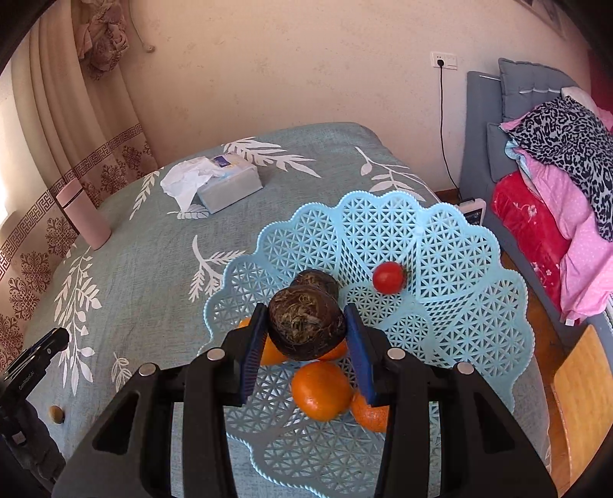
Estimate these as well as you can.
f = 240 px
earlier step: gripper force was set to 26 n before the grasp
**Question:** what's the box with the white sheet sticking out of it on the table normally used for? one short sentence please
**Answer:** it's used for holding and dispensing tissues.

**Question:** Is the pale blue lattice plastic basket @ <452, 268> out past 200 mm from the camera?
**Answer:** no

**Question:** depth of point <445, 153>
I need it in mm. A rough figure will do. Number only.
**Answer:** 1132

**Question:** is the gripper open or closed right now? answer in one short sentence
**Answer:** it's closed around a dark round fruit.

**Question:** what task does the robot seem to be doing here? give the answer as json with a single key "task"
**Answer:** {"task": "moving a dark round fruit into or out of the lattice basket"}

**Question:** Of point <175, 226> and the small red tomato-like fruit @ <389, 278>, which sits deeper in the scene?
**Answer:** point <175, 226>

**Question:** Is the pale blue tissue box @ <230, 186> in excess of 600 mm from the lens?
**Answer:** no

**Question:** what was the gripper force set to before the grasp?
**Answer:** 26 n

